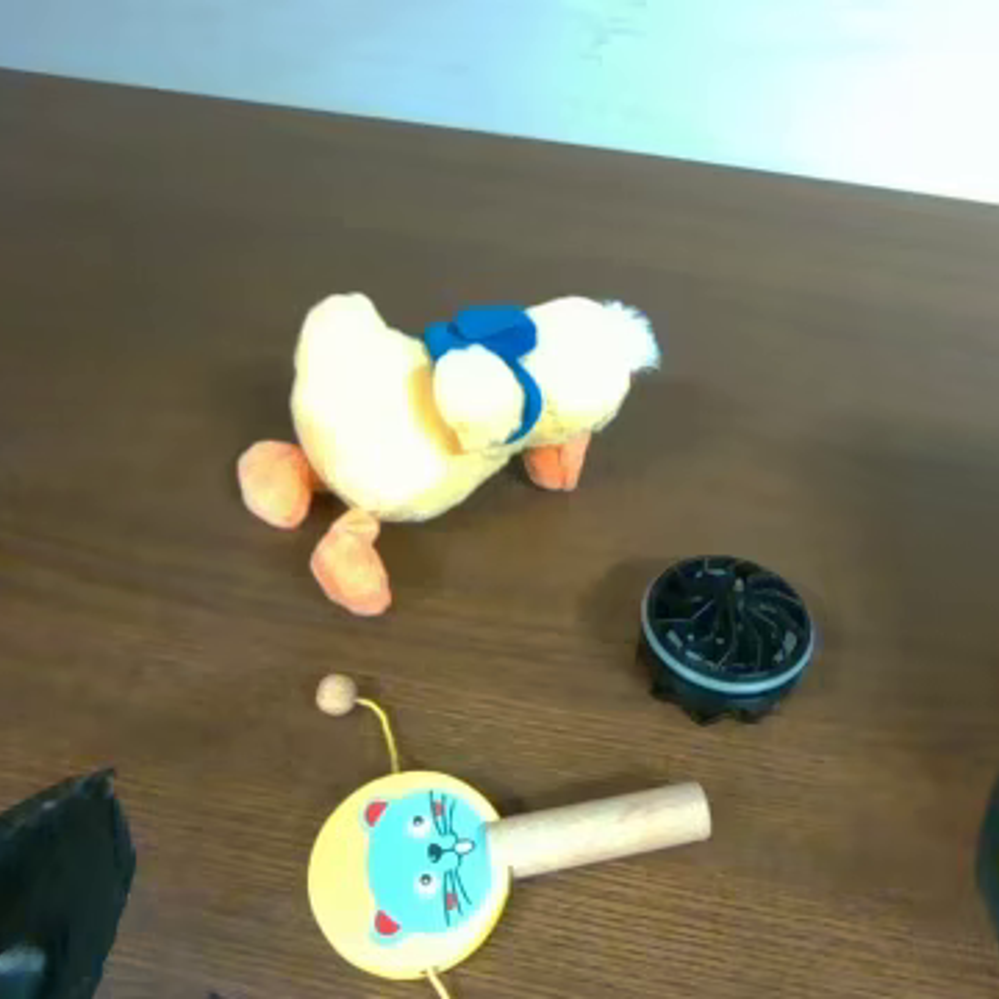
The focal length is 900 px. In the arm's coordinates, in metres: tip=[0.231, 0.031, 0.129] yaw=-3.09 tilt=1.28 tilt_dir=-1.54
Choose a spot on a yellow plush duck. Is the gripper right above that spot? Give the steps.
Yellow plush duck: at (420, 412)
Spot straight below the gripper: below the image
Offset right in the image ≈ -0.038 m
Offset up in the image ≈ 0.177 m
Image right, in the arm's axes = (cos(yaw), sin(yaw)) = (cos(-3.09), sin(-3.09)) = (-0.999, -0.052)
Image up, in the arm's axes = (-sin(yaw), cos(yaw)) = (0.052, -0.999)
Move = offset right * image right + offset up * image up = -0.038 * (-0.999, -0.052) + 0.177 * (0.052, -0.999) = (0.047, -0.175) m
Target = tip + move = (0.231, 0.031) + (0.047, -0.175) = (0.278, -0.144) m
Length of the move = sqrt(0.047^2 + (-0.175)^2) = 0.181 m
Lined up (within 0.02 m)? 0.181 >= 0.02, so no
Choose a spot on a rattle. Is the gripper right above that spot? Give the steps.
Rattle: at (420, 856)
Spot straight below the gripper: below the image
Offset right in the image ≈ -0.024 m
Offset up in the image ≈ 0.056 m
Image right, in the arm's axes = (cos(yaw), sin(yaw)) = (cos(-3.09), sin(-3.09)) = (-0.999, -0.052)
Image up, in the arm's axes = (-sin(yaw), cos(yaw)) = (0.052, -0.999)
Move = offset right * image right + offset up * image up = -0.024 * (-0.999, -0.052) + 0.056 * (0.052, -0.999) = (0.027, -0.055) m
Target = tip + move = (0.231, 0.031) + (0.027, -0.055) = (0.258, -0.024) m
Length of the move = sqrt(0.027^2 + (-0.055)^2) = 0.061 m
Lined up (within 0.02 m)? 0.061 >= 0.02, so no
